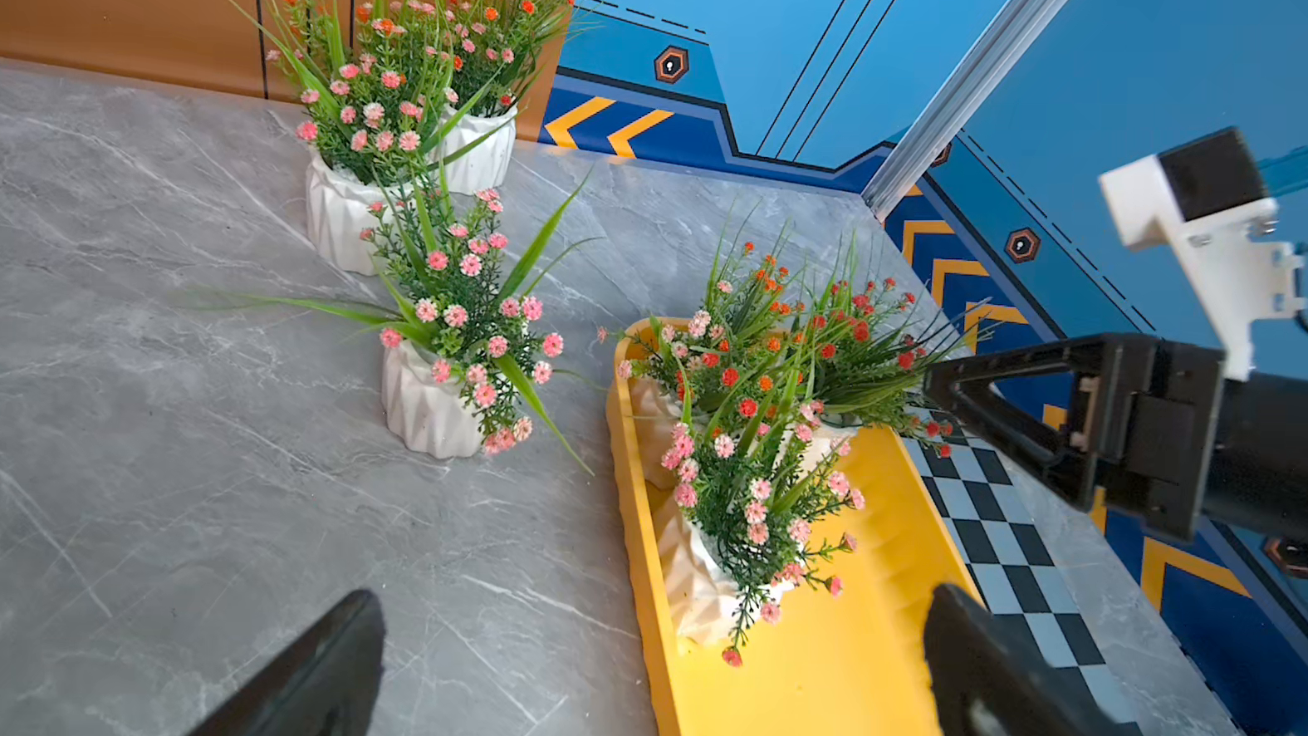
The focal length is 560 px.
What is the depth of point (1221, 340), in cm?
21.4
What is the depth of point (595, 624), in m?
0.356
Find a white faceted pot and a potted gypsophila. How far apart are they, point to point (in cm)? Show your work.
White faceted pot: at (434, 422), depth ≈ 35.2 cm
Potted gypsophila: at (738, 550), depth ≈ 30.7 cm
Offset in the image plane ≈ 19.3 cm
Depth offset = 35.2 − 30.7 = 4.5 cm
Straight-line distance = √(offset in the image plane² + depth offset²) = √(19.3² + 4.5²) = 19.8 cm
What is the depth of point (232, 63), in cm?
52.4
